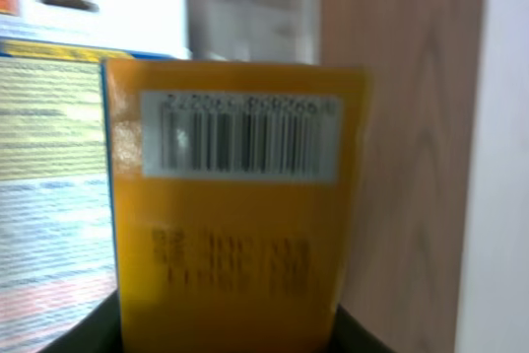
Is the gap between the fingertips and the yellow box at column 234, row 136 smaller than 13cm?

yes

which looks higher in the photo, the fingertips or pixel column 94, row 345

the fingertips

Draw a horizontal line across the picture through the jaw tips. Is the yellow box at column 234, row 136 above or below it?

above

